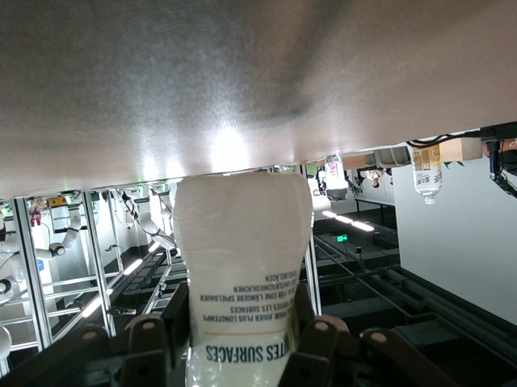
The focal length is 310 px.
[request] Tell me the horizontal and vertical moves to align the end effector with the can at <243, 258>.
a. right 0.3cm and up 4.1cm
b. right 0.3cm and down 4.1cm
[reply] a
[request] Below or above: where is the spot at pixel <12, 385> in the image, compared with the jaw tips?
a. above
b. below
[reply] b
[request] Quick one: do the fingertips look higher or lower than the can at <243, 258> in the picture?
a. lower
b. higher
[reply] a
